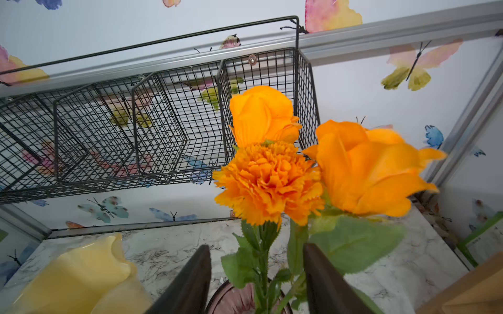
How far ahead, along the approach direction, is the orange tulip at [371, 166] from the gripper fingers (inches)?

0.8in

How much do the fingers need to go left or right to get in line with the orange tulip at [371, 166]?
(a) left: 2.5in (b) right: 2.5in

b

If I want the fingers aimed exactly at the yellow vase at [89, 281], how do I shift them without going forward?
(a) right: 9.2in, then down: 6.8in (b) right: 9.2in, then up: 6.8in (c) left: 9.2in, then up: 6.8in (d) left: 9.2in, then down: 6.8in

d

which way in the cam pic up or down so the jaws face the orange tulip at [371, 166]
(a) down (b) up

b

